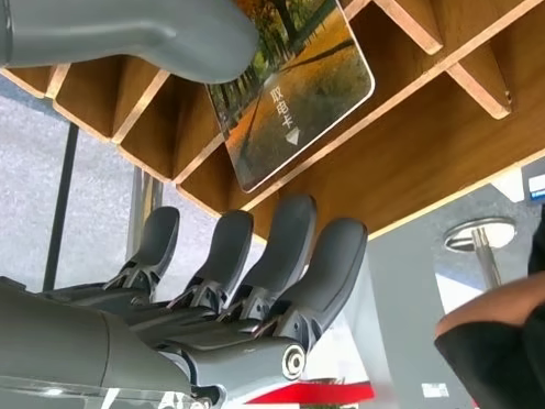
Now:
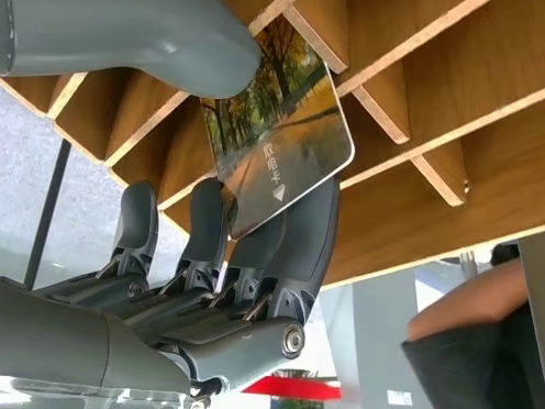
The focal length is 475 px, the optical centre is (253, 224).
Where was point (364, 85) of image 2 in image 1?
out of view
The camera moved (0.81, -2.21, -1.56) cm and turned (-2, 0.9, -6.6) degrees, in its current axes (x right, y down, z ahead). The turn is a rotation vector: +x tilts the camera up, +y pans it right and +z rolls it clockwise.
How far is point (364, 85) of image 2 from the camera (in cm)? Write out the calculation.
Match in image 1: out of view, so can't triangulate
Depth ≈ 14.0 cm
